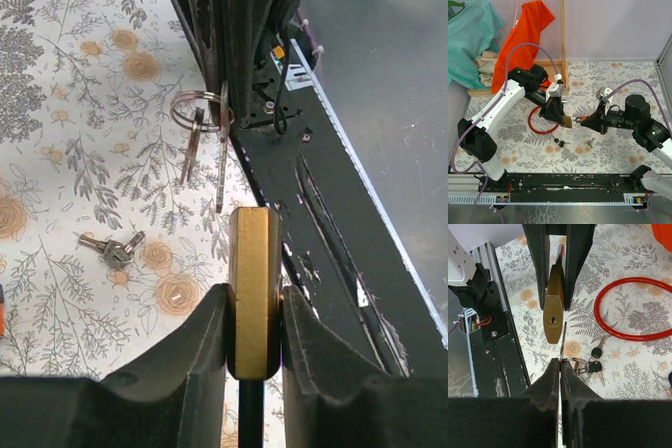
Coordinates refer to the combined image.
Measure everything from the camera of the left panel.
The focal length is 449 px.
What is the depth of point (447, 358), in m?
0.449
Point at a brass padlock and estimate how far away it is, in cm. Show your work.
Pixel: (254, 285)
Endpoints: (253, 380), (255, 207)
Apparent span = sqrt((255 - 253)^2 + (380 - 207)^2) = 173 px
Physical span ≈ 4.5 cm
Distance = focal length * physical span / apparent span = 449 * 4.5 / 173 = 11.7 cm
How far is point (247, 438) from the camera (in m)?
0.116
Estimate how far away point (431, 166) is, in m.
0.541
